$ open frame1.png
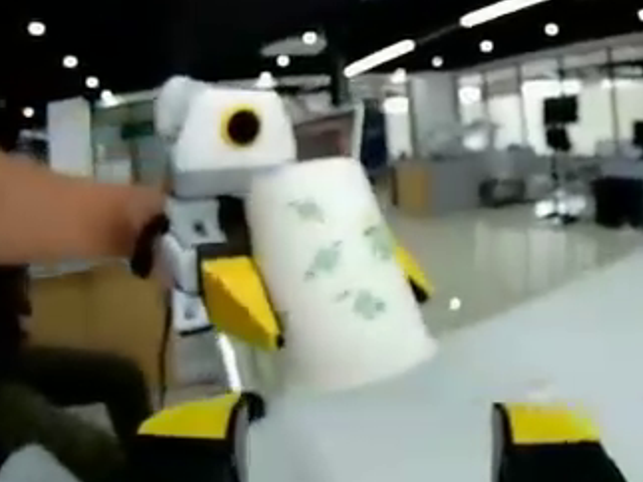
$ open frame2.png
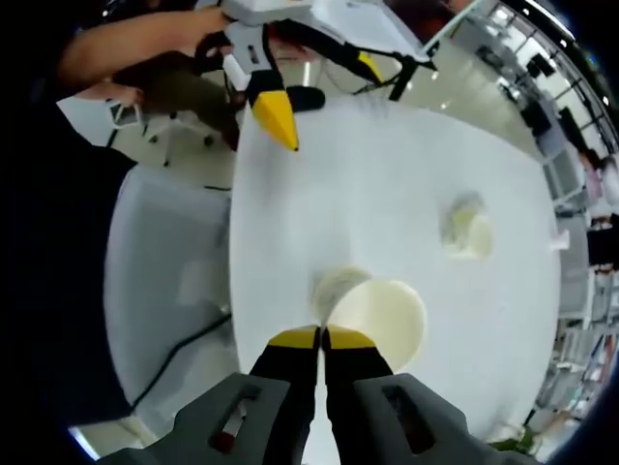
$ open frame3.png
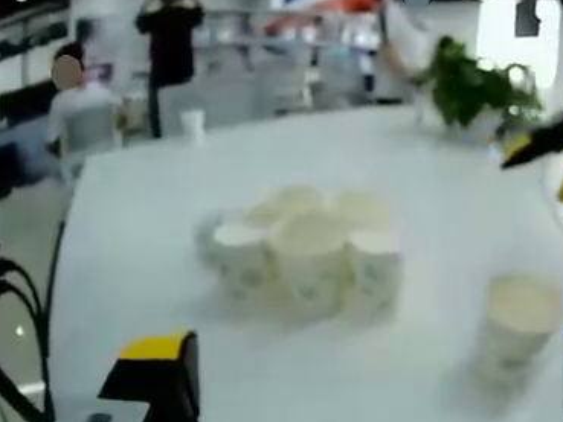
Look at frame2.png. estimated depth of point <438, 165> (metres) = 0.36
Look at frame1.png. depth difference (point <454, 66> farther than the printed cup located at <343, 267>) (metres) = 5.15
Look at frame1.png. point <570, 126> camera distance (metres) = 3.81
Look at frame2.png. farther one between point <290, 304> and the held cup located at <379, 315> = point <290, 304>
